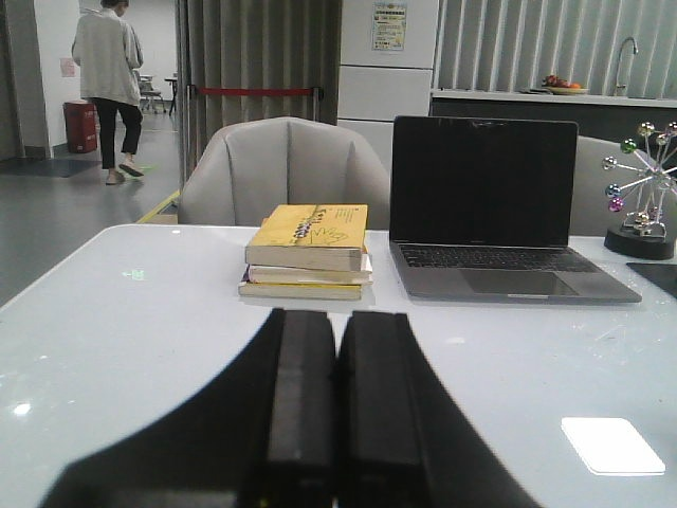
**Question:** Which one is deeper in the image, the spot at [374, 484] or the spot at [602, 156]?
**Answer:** The spot at [602, 156].

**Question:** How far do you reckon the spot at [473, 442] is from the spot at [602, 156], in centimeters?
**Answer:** Around 119.1 cm.

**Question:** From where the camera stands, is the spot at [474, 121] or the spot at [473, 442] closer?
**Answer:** The spot at [473, 442].

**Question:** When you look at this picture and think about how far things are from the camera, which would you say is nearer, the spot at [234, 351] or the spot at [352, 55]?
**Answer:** The spot at [234, 351].

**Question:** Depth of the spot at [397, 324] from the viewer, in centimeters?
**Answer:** Around 11.0 cm.

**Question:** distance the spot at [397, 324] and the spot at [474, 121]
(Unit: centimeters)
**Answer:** Around 77.3 cm.

